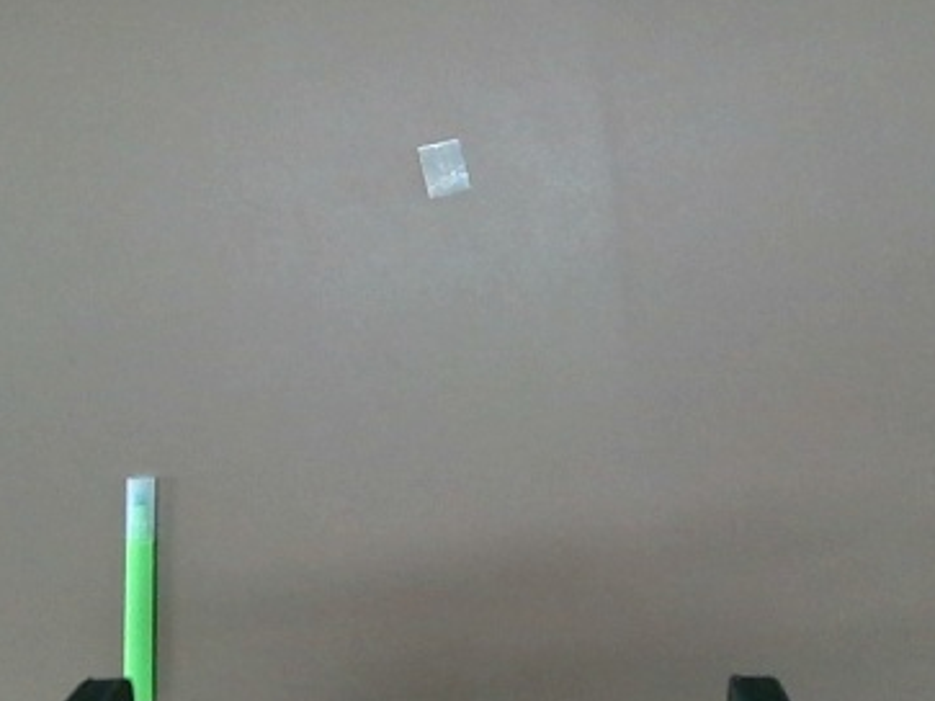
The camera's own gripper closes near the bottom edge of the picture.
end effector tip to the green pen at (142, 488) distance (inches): 17.5
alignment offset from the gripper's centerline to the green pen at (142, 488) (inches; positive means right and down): -7.5, 2.7
